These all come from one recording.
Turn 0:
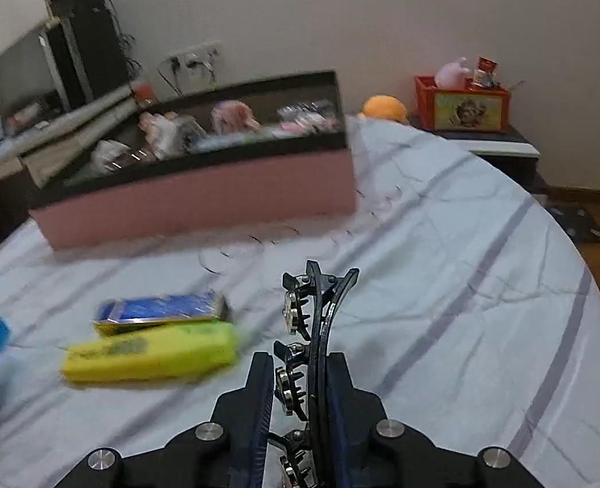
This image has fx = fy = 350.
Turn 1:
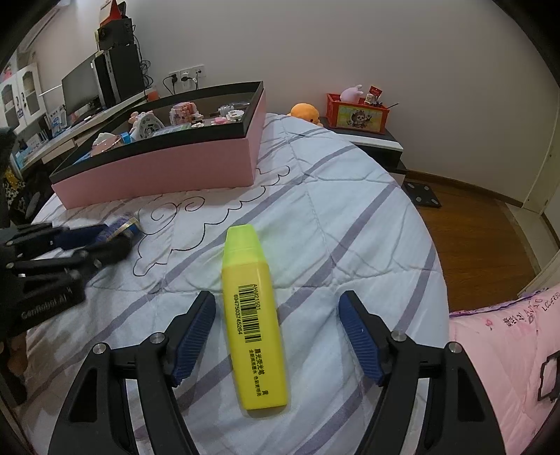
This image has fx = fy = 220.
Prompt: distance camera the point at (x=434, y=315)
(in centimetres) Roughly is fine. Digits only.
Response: 10

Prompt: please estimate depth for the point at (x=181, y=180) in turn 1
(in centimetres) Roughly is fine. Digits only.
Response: 17

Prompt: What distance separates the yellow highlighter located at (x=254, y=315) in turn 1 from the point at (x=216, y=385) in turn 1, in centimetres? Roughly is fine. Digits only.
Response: 4

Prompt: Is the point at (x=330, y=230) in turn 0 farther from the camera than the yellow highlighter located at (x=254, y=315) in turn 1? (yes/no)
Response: yes

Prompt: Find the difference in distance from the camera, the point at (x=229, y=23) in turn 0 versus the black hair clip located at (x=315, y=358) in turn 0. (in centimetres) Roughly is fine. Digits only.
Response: 105

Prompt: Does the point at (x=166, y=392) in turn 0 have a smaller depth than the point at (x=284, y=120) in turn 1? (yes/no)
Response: yes

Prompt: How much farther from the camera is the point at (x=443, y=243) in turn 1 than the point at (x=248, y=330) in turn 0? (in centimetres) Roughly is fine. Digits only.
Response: 83

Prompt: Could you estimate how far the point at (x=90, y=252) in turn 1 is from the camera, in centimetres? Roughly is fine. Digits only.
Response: 11

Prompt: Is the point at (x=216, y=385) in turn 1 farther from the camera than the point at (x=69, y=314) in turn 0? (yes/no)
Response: no

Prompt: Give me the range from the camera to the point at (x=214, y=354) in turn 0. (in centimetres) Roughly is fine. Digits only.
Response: 15

